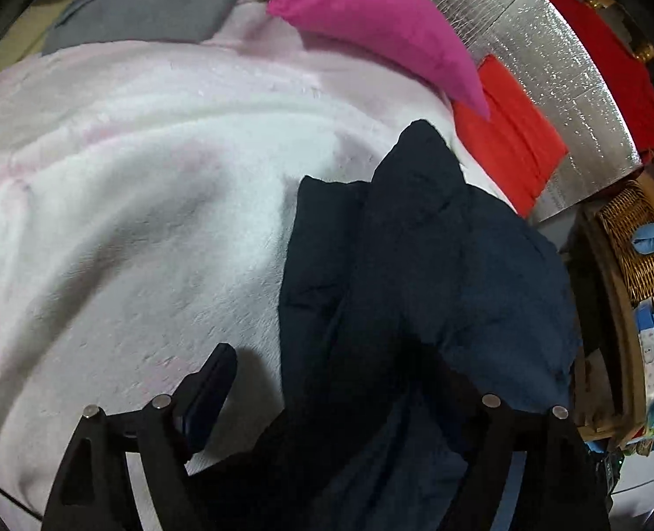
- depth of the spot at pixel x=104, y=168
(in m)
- Approximately 0.115 metres.
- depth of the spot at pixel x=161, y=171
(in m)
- Approximately 0.135 metres.
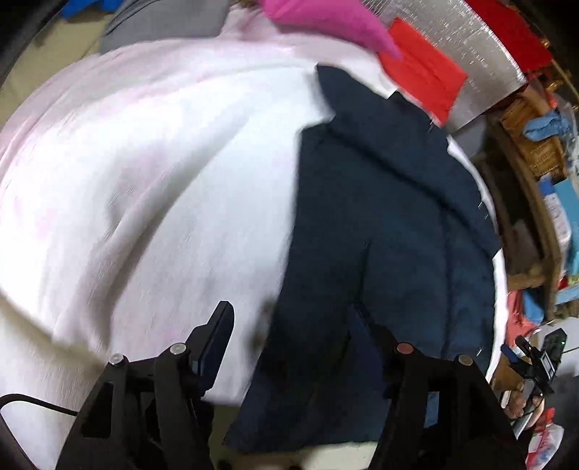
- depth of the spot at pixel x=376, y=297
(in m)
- Approximately 0.181 metres.
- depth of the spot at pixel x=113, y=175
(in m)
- Approximately 0.131 metres.
